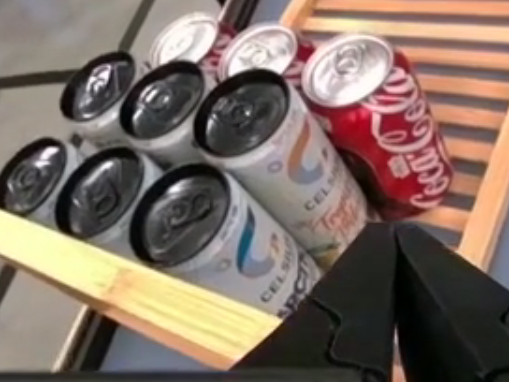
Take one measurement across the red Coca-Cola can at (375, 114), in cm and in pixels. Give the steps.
Physical size ≈ 12.8 cm
Edges: (337, 38), (423, 211)
Apparent size = √((423 − 337)² + (211 − 38)²) = 193 px
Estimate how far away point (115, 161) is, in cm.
32.3
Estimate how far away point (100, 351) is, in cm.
45.7
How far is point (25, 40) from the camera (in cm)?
236.7
